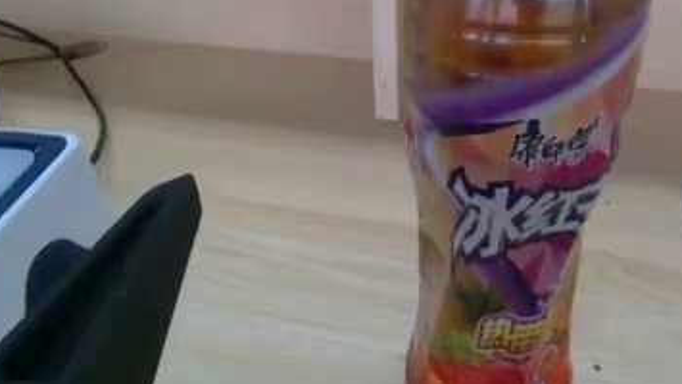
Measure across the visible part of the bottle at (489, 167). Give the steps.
True size ≈ 5.0 cm
Opposite edges: (412, 164), (608, 173)
Size in the image = √((608 − 412)² + (173 − 164)²) = 196 px
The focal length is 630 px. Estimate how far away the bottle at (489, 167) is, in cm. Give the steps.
Distance = focal length × true size ÷ size in the image = 630 × 5.0 ÷ 196 = 16.1 cm
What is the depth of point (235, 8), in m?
0.55
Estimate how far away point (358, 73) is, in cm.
50.6
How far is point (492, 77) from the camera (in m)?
0.14
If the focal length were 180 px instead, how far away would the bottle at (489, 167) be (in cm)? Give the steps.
Distance = focal length × true size ÷ size in the image = 180 × 5.0 ÷ 196 = 4.6 cm
